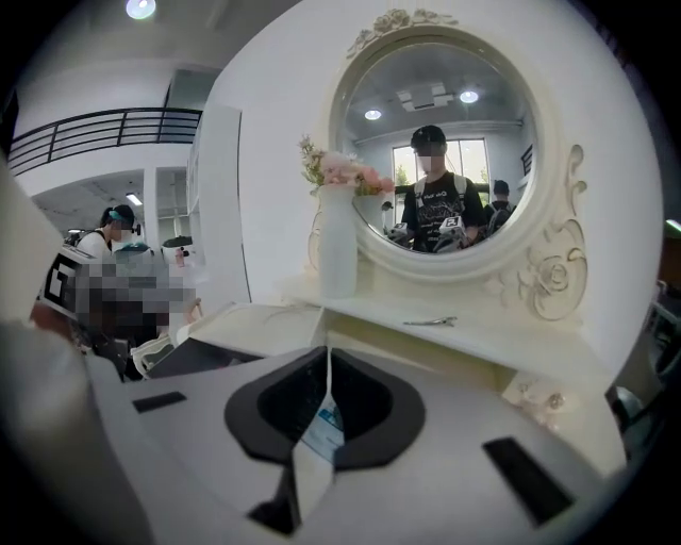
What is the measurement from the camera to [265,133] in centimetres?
55.5

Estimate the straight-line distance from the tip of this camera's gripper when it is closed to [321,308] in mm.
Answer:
219

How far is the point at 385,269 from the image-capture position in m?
0.348

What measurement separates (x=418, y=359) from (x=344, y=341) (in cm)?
16.0

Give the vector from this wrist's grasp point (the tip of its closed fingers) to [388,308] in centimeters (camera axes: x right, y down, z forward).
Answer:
(11.3, 1.4, 19.2)

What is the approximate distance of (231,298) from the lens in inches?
38.31

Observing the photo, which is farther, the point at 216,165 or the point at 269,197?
the point at 216,165

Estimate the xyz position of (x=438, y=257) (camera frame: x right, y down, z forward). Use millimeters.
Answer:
(202, -32, 277)

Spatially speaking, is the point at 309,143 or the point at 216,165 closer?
the point at 309,143

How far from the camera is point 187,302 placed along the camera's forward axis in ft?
2.465

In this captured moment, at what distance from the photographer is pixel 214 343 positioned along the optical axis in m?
0.226

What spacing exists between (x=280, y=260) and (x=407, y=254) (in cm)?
52.6

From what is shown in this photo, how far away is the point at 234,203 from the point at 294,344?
1.016m

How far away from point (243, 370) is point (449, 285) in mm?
336

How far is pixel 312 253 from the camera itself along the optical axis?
489mm

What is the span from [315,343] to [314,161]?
1.101 ft

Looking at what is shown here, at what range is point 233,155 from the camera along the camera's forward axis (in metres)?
0.772

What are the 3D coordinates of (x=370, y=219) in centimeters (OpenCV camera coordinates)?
(9.4, -13.9, 39.8)

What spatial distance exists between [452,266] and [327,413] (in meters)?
0.315

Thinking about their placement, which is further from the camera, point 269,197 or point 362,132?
point 269,197

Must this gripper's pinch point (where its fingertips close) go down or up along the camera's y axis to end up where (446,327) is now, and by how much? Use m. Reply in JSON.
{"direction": "down", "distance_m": 0.033}

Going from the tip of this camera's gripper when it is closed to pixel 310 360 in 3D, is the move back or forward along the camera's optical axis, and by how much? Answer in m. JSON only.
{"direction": "back", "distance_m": 0.020}

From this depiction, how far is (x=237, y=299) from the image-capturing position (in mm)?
1011

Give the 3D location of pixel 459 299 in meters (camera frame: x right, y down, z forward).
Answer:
(0.241, 0.050, 0.263)

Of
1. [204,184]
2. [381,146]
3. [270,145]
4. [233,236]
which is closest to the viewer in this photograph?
[381,146]

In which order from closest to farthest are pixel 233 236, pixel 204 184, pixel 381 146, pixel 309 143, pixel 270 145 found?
1. pixel 309 143
2. pixel 381 146
3. pixel 270 145
4. pixel 204 184
5. pixel 233 236

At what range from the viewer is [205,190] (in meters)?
0.717
